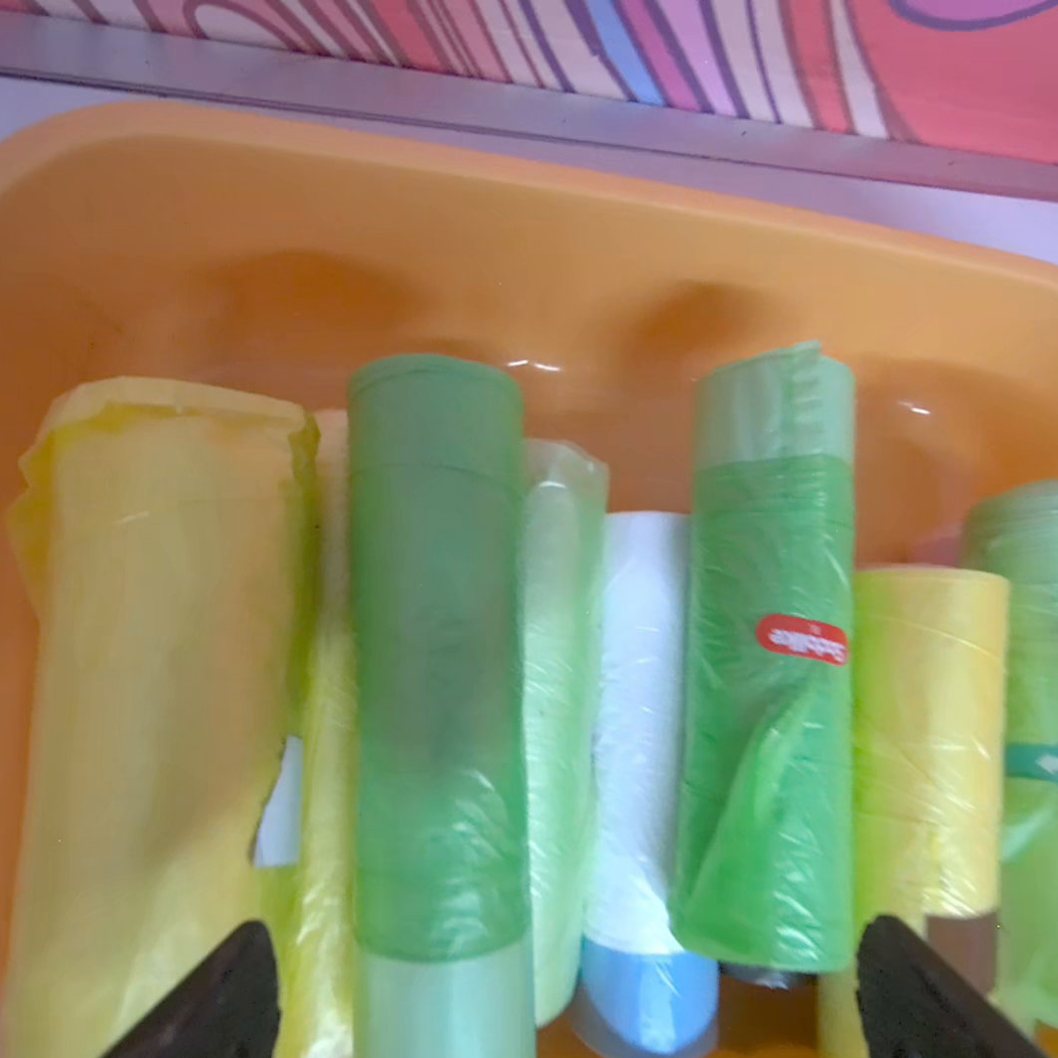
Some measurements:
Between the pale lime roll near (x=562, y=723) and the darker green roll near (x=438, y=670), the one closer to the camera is the darker green roll.
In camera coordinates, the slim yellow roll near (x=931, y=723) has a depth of 17.2 cm.
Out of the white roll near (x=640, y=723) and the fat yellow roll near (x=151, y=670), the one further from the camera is the white roll.
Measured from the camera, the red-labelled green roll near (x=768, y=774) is 16.1 cm away.
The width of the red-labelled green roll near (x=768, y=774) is 4.2 cm.
